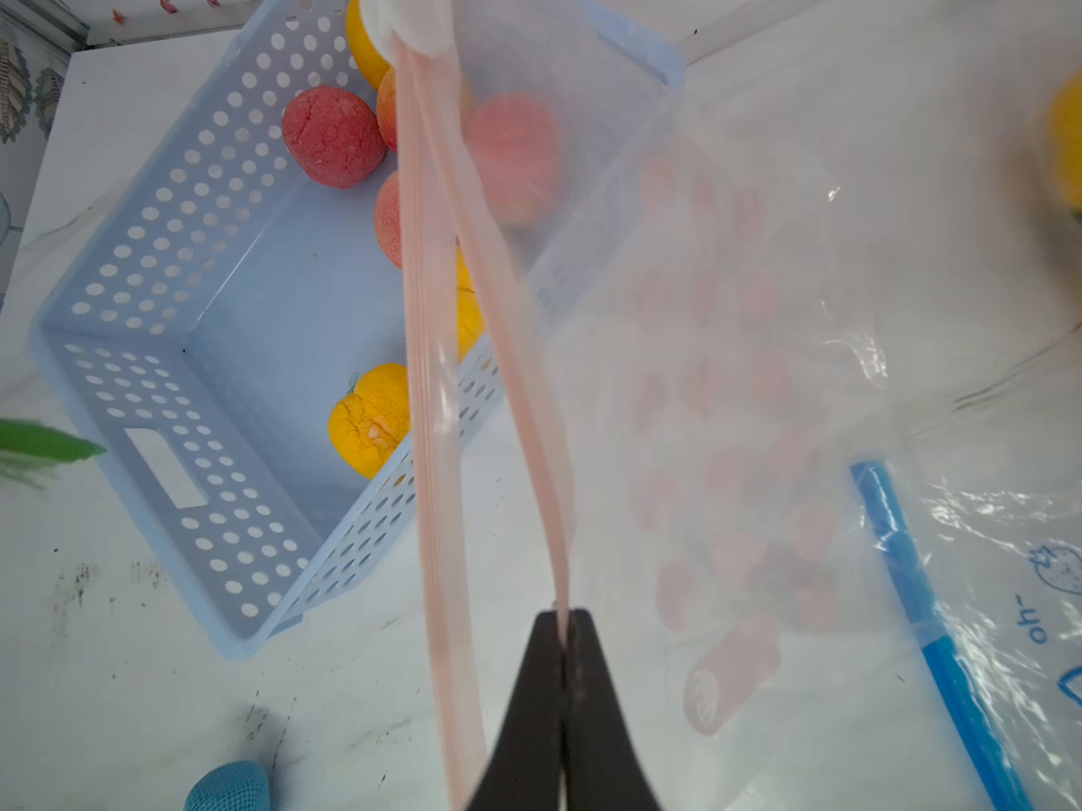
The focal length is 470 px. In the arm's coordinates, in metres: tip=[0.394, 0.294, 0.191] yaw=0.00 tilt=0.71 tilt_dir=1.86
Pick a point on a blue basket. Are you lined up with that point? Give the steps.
Blue basket: pixel (215, 314)
Going straight down, the gripper lands at: (635, 544)
Error right in the picture ≈ -0.309 m
Error up in the picture ≈ 0.145 m
Picture right, in the arm's axes = (cos(yaw), sin(yaw)) = (cos(0.00), sin(0.00)) = (1.000, 0.000)
Picture up, in the arm's axes = (-sin(yaw), cos(yaw)) = (0.000, 1.000)
Move = error right × picture right + error up × picture up = -0.309 × (1.000, 0.000) + 0.145 × (0.000, 1.000) = (-0.309, 0.145) m
Goal = tip + move = (0.394, 0.294) + (-0.309, 0.145) = (0.085, 0.439) m
Distance to move = √((-0.309)² + 0.145²) = 0.341 m
Lined up (within 0.02 m)? 0.341 ≥ 0.02, so no
